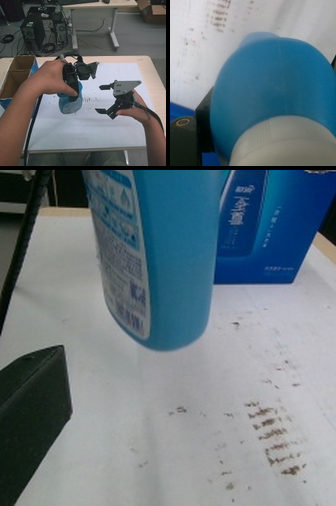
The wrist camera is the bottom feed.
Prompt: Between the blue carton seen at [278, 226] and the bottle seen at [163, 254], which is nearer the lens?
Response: the bottle

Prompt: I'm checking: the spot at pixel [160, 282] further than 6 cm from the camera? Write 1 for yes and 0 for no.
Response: 1

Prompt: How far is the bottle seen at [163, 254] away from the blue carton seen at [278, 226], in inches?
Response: 11.8 in

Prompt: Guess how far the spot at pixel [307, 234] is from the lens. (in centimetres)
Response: 39.4 cm

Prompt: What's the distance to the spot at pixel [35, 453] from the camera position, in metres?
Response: 0.076 m

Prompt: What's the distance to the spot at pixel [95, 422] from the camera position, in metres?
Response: 0.255 m

